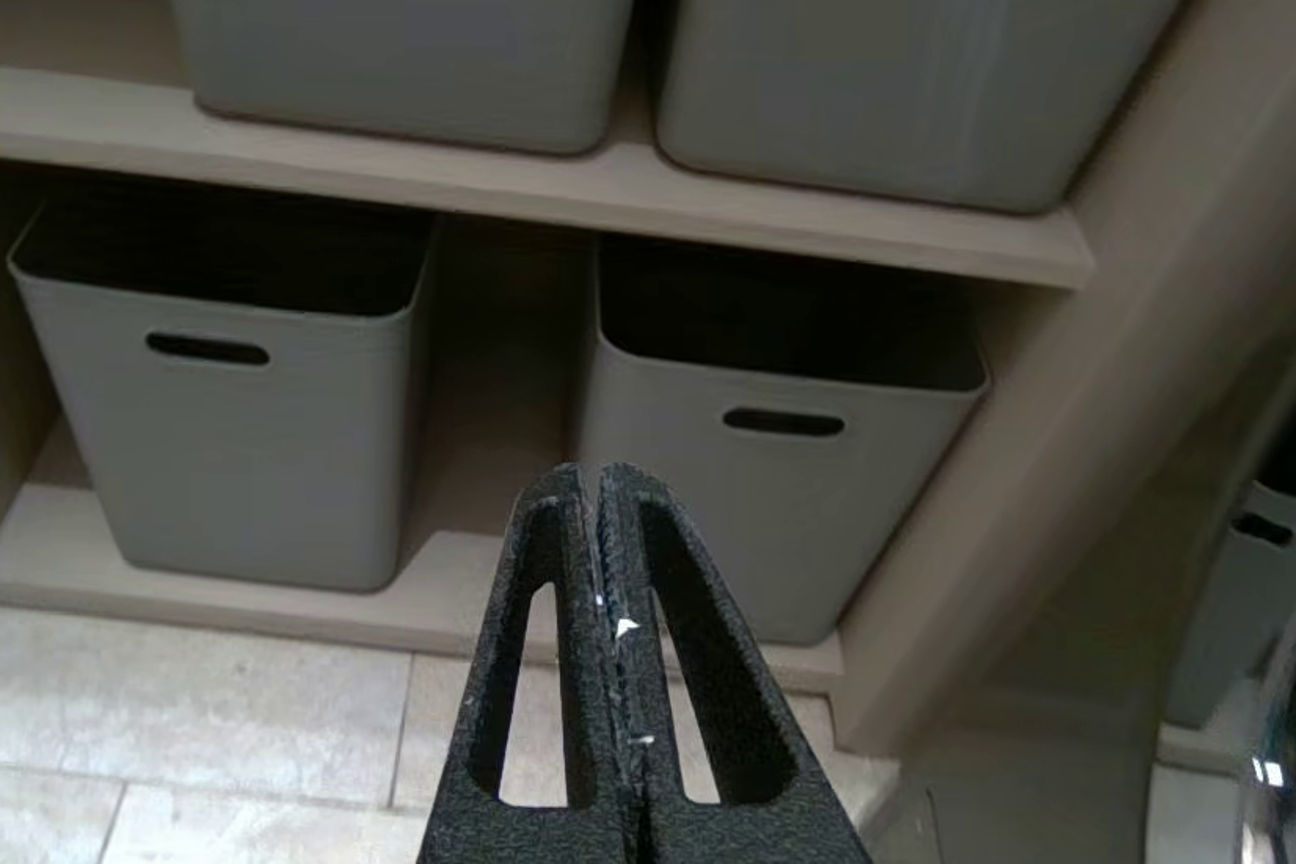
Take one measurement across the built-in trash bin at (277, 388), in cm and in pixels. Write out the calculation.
Physical size ≈ 23.9 cm
Edges: (50, 362), (413, 404)
Apparent size = sqrt((413 - 50)^2 + (404 - 362)^2) = 365 px
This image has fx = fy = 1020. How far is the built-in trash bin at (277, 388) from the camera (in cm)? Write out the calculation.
Depth = focal length * physical size / apparent size = 1020 * 23.9 / 365 = 66.8 cm
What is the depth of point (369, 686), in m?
0.840
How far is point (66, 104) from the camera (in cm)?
55.6
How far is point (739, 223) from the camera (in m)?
0.550
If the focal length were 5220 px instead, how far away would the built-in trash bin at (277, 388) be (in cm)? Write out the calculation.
Depth = focal length * physical size / apparent size = 5220 * 23.9 / 365 = 341.8 cm
